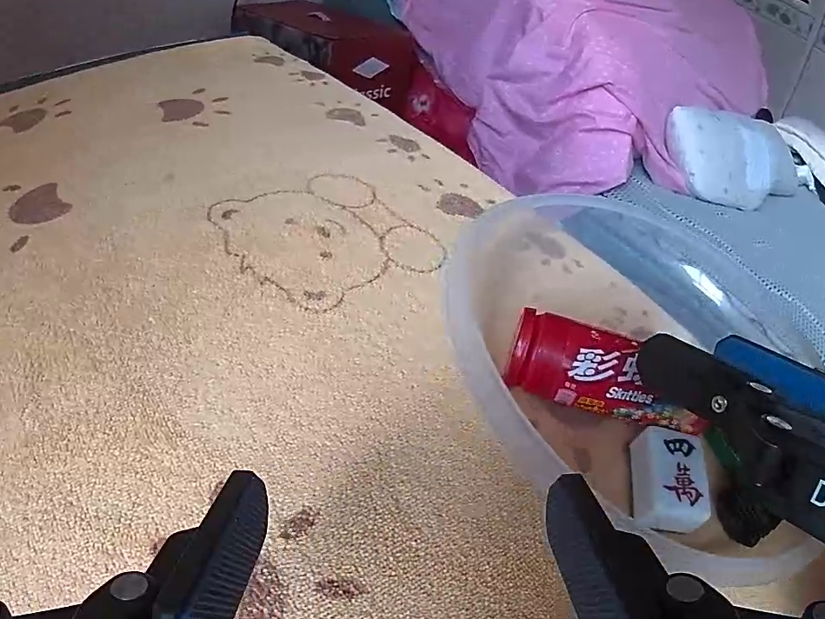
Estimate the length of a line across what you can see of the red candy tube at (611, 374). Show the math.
Real size ≈ 3.3 cm
Endpoints: (600, 413), (624, 335)
Size in pixels = √((624 - 600)² + (413 - 335)²) = 82 px
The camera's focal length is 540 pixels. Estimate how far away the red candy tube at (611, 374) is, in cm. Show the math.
Depth = focal length × real size / size in pixels = 540 × 3.3 / 82 = 21.7 cm
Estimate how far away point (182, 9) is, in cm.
127.2
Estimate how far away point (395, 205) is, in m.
0.30
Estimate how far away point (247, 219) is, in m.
0.27
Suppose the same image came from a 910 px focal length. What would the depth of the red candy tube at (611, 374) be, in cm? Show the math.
Depth = focal length × real size / size in pixels = 910 × 3.3 / 82 = 36.6 cm
